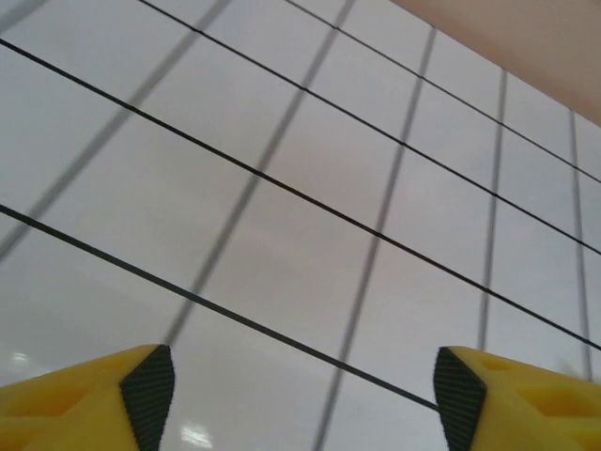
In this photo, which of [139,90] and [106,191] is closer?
[106,191]

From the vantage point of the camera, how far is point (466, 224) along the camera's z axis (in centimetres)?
31.4

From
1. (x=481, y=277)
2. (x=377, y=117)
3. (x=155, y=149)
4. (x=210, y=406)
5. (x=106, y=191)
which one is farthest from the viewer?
(x=377, y=117)

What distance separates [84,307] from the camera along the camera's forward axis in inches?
7.79

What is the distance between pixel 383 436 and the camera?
0.22 meters

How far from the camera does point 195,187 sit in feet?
0.81

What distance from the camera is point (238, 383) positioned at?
0.21m

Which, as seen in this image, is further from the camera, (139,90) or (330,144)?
(330,144)

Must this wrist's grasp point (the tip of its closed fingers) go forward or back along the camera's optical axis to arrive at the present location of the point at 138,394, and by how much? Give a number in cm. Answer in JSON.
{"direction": "back", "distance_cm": 1.7}

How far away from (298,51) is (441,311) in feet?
0.83

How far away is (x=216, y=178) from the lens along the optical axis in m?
0.26

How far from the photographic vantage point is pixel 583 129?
0.44 meters

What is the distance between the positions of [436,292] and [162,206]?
0.663 feet

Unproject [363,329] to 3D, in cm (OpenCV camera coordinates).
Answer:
(4.3, 6.7, 24.4)

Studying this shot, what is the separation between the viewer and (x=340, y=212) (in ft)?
0.91

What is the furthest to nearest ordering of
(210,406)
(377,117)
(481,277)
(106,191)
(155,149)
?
(377,117)
(481,277)
(155,149)
(106,191)
(210,406)

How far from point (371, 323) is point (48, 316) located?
188mm

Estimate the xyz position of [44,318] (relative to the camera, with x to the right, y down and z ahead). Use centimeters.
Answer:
(-13.1, 4.7, 19.0)

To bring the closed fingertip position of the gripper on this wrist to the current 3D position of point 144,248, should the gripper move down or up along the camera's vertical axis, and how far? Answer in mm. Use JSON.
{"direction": "up", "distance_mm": 22}

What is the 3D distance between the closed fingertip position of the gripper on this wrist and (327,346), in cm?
14.5

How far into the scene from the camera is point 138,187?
9.27 inches

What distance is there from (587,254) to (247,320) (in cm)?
33.1

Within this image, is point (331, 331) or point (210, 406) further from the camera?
point (331, 331)

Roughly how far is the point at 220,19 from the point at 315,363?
29.2 centimetres

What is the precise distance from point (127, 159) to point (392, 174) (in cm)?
20.2

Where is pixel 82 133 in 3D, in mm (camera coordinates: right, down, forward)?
(-140, -61, 238)

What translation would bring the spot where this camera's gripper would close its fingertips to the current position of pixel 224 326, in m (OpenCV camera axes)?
(-0.045, 0.024, 0.123)
